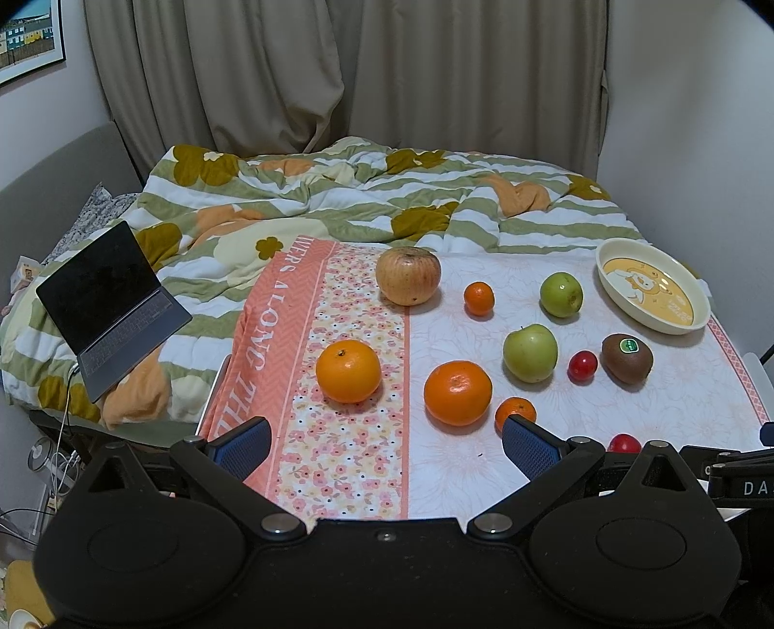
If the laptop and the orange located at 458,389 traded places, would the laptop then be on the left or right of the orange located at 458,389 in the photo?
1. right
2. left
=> 1
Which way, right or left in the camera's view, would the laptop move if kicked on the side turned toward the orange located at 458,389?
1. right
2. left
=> 2
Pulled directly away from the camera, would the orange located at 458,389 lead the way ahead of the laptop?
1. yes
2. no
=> 2
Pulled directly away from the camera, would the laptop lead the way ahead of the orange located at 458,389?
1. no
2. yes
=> 2
